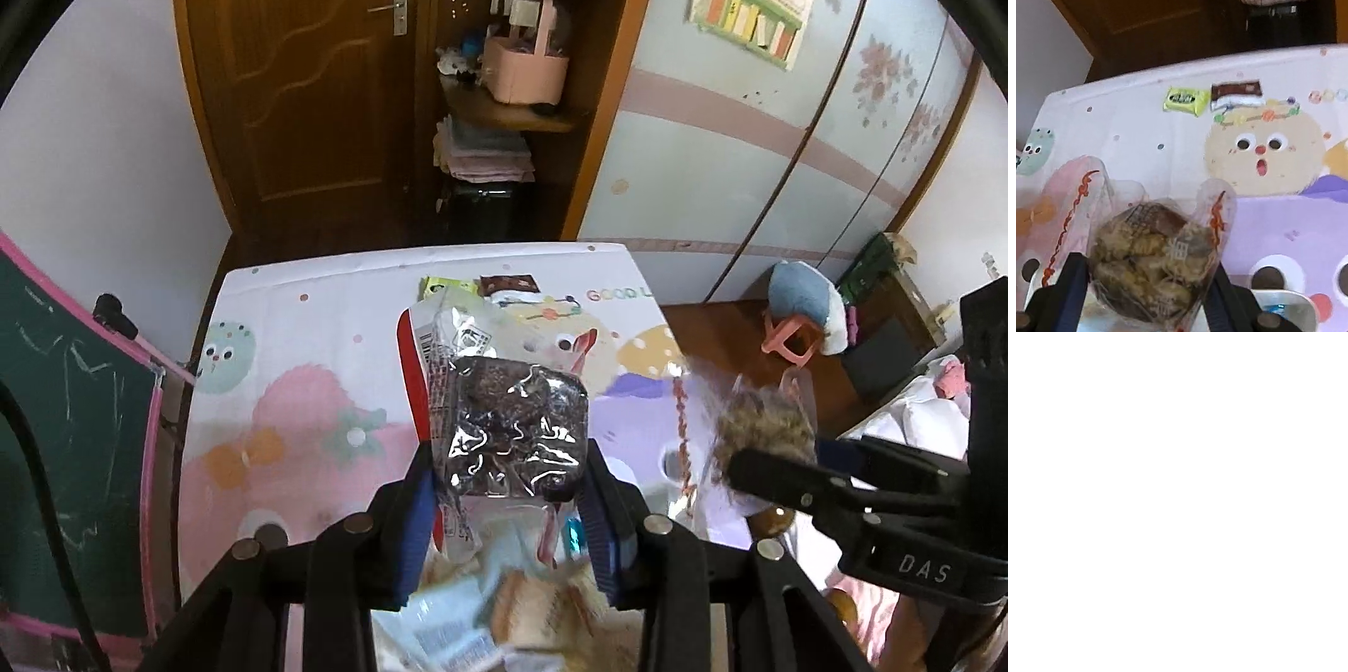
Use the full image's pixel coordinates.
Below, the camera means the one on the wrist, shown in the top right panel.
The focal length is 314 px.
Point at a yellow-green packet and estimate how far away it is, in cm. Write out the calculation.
Pixel: (1183, 99)
Edges: (1163, 100), (1209, 103)
Size in pixels = sqrt((1209 - 1163)^2 + (103 - 100)^2) = 46 px
Physical size ≈ 7.7 cm
Distance from the camera = focal length * physical size / size in pixels = 314 * 7.7 / 46 = 52.6 cm
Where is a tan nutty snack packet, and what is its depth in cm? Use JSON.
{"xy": [1149, 261], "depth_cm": 10.2}
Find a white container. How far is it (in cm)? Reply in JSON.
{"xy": [1295, 300], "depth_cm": 25.4}
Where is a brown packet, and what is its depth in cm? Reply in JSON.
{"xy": [1236, 92], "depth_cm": 45.4}
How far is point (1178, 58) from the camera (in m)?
1.604
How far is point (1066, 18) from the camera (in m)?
1.566
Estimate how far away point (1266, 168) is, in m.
0.390
